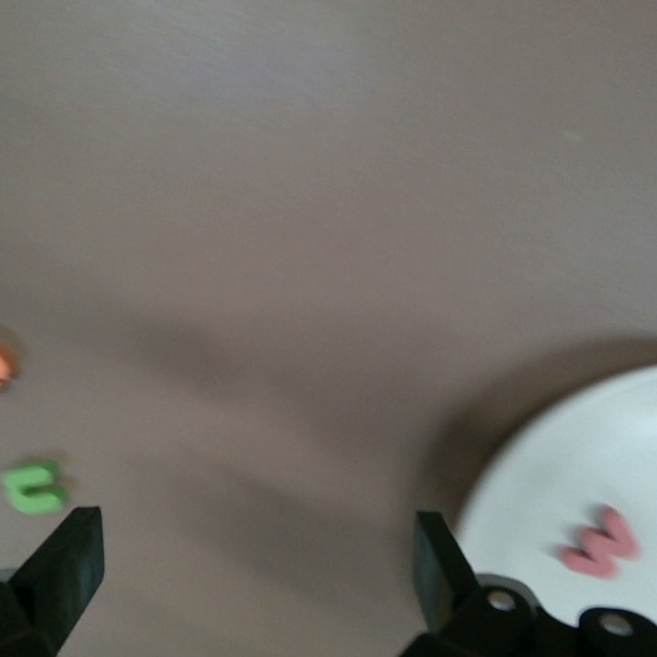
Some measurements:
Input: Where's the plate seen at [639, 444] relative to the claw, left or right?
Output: Easy: right.
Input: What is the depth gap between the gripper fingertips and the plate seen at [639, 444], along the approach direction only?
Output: Estimated 3.0 in.
